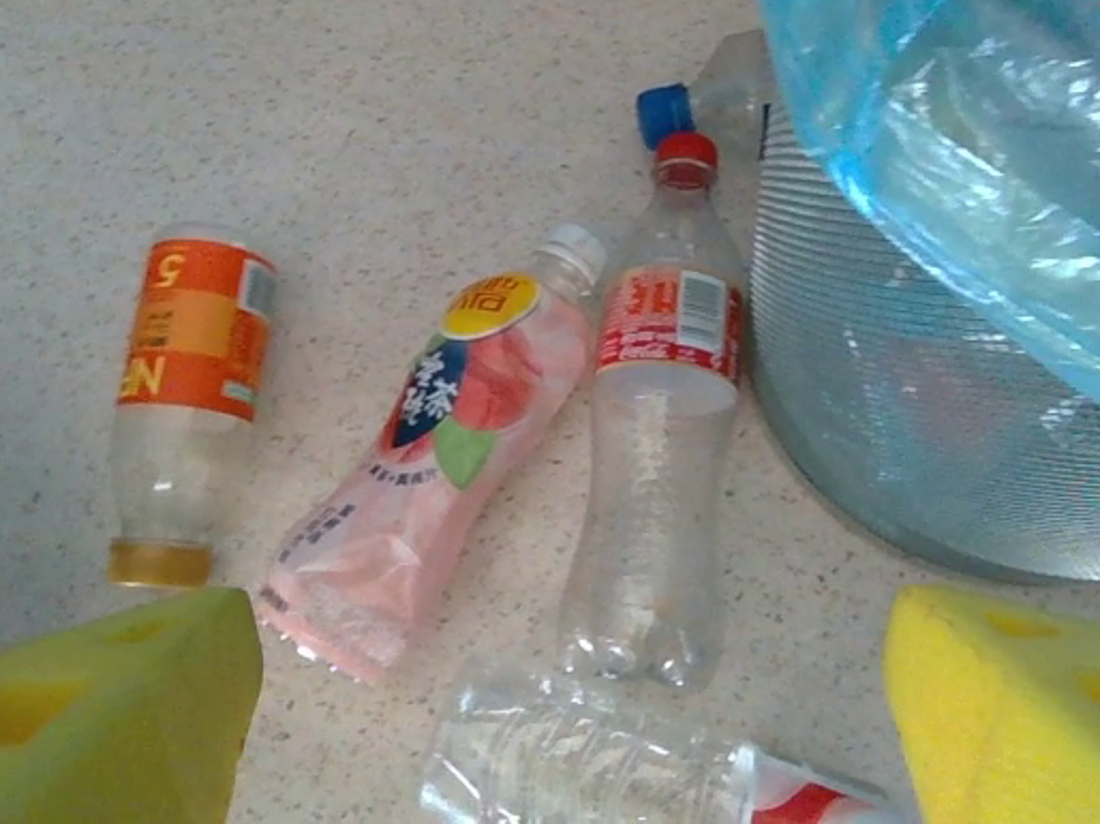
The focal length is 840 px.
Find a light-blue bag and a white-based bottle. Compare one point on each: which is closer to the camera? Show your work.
Light-blue bag: at (998, 97), depth ≈ 11.6 cm
White-based bottle: at (643, 608), depth ≈ 30.6 cm
Comparison: 11.6 < 30.6
Closer to the camera: light-blue bag
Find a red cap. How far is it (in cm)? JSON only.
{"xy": [685, 144], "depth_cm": 40.0}
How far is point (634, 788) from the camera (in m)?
0.282
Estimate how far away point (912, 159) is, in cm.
12.9
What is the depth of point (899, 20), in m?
0.122
